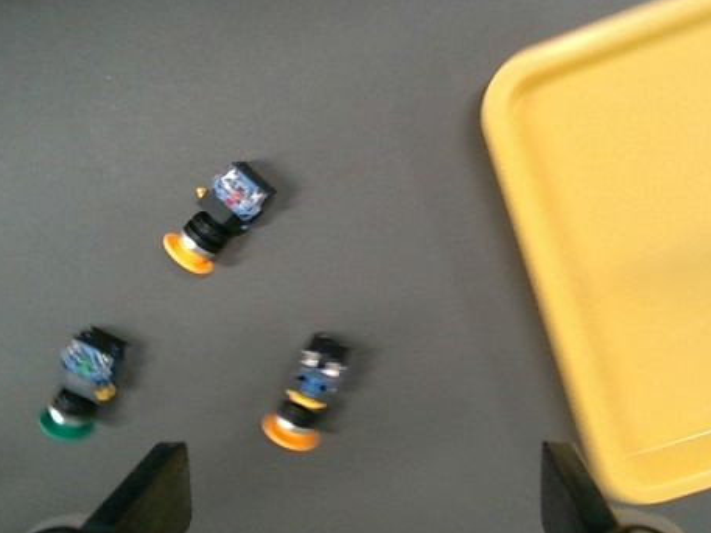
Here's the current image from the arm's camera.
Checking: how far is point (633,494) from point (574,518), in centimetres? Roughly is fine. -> 38
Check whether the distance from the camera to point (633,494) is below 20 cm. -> no
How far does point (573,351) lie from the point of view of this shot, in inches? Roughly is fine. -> 16
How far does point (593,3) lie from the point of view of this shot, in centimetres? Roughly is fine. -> 38
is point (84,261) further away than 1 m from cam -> no
